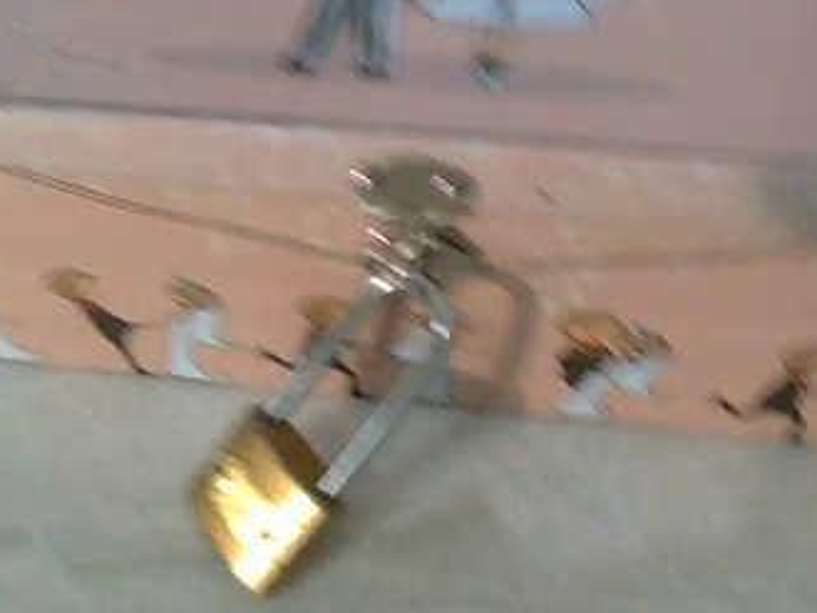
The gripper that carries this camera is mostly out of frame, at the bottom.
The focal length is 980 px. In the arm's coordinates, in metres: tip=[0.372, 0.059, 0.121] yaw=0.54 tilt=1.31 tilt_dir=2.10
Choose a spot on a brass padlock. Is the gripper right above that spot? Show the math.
Brass padlock: at (264, 495)
Going straight down, the gripper lands: below the image
Offset right in the image ≈ -0.036 m
Offset up in the image ≈ 0.065 m
Image right, in the arm's axes = (cos(yaw), sin(yaw)) = (cos(0.54), sin(0.54)) = (0.858, 0.514)
Image up, in the arm's axes = (-sin(yaw), cos(yaw)) = (-0.514, 0.858)
Move = offset right · image right + offset up · image up = -0.036 · (0.858, 0.514) + 0.065 · (-0.514, 0.858) = (-0.064, 0.037) m
Target = tip + move = (0.372, 0.059) + (-0.064, 0.037) = (0.308, 0.096) m
Length of the move = √((-0.064)² + 0.037²) = 0.074 m
Lined up (within 0.02 m)? 0.074 ≥ 0.02, so no
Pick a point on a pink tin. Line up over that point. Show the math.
Pink tin: at (706, 40)
Going straight down, the gripper lands: below the image
Offset right in the image ≈ 0.055 m
Offset up in the image ≈ 0.128 m
Image right, in the arm's axes = (cos(yaw), sin(yaw)) = (cos(0.54), sin(0.54)) = (0.858, 0.514)
Image up, in the arm's axes = (-sin(yaw), cos(yaw)) = (-0.514, 0.858)
Move = offset right · image right + offset up · image up = 0.055 · (0.858, 0.514) + 0.128 · (-0.514, 0.858) = (-0.019, 0.138) m
Target = tip + move = (0.372, 0.059) + (-0.019, 0.138) = (0.353, 0.197) m
Length of the move = √((-0.019)² + 0.138²) = 0.139 m
Already lined up (within 0.02 m)? 0.139 ≥ 0.02, so no
